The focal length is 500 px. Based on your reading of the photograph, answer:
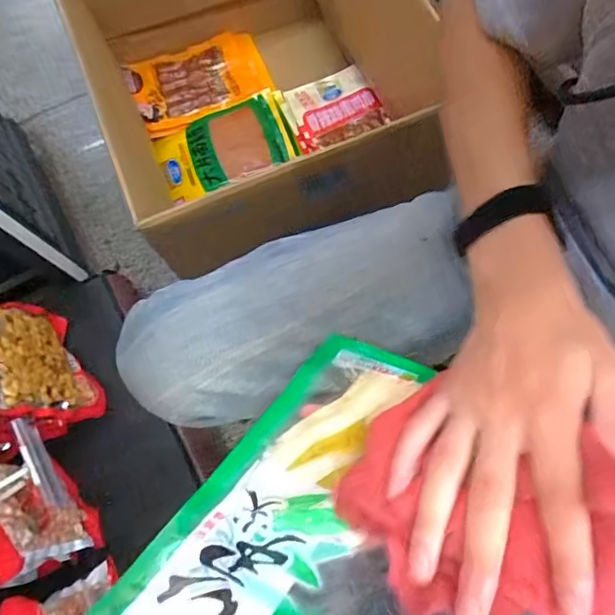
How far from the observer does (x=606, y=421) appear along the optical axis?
23.1 centimetres

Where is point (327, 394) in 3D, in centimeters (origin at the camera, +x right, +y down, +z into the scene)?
(1.4, 5.9, 33.7)

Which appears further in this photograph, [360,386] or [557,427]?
[360,386]

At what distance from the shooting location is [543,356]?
258mm

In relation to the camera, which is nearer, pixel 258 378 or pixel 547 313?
pixel 547 313

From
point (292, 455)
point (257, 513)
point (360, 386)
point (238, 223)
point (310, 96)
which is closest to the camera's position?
point (257, 513)

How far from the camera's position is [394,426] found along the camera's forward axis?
281 mm

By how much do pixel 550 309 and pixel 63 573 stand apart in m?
0.606

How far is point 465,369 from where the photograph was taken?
0.932ft

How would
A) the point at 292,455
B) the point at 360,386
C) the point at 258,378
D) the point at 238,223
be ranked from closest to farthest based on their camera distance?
the point at 292,455 < the point at 360,386 < the point at 258,378 < the point at 238,223

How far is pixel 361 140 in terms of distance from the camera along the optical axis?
1.927 feet

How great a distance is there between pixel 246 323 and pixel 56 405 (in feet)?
1.216

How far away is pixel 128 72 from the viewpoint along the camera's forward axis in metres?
0.953

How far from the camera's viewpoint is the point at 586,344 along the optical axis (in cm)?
25.8

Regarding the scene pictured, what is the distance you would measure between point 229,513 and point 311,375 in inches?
4.62

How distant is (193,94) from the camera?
3.081 ft

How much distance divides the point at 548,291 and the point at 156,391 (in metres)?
0.286

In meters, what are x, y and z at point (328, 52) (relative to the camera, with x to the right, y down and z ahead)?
(0.042, -0.503, 1.006)

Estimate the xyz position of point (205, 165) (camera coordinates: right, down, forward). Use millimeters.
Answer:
(-178, -248, 900)

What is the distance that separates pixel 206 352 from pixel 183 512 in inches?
5.47

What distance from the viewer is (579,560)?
20.0 centimetres

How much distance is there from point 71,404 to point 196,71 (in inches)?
24.97

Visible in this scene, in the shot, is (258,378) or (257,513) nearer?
(257,513)
